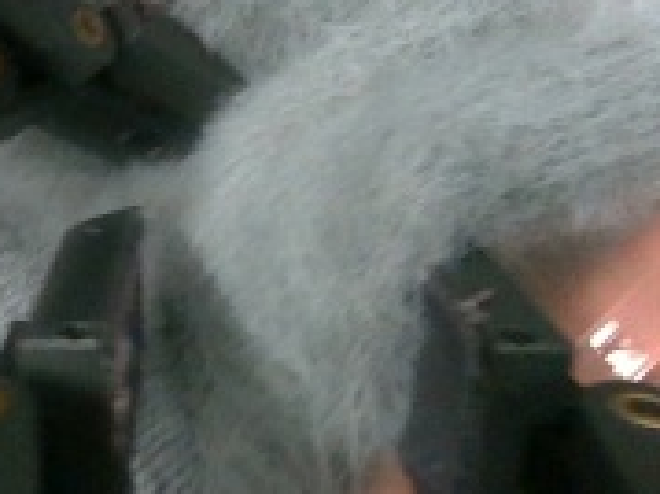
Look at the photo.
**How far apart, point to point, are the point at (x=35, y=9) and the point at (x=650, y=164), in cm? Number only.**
7.3

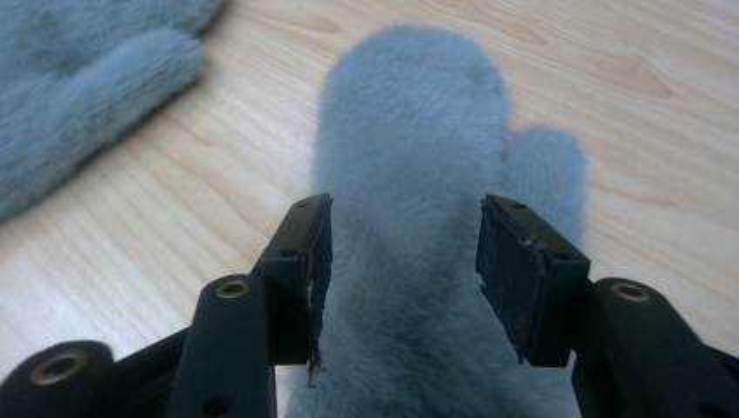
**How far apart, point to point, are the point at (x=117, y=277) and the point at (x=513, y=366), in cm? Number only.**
14.9

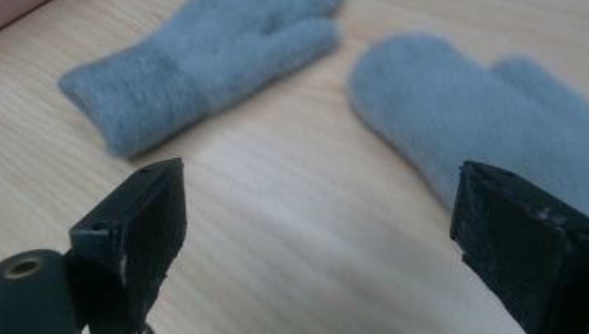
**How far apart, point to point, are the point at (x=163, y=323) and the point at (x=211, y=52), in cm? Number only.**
16.1

